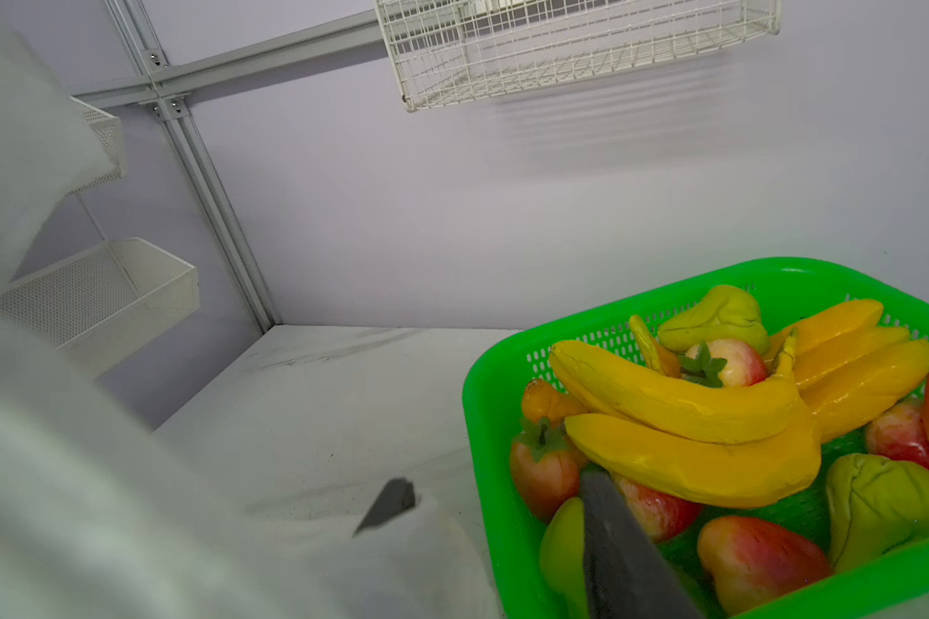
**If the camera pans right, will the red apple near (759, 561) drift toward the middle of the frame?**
Yes

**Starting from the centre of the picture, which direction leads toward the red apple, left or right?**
Right

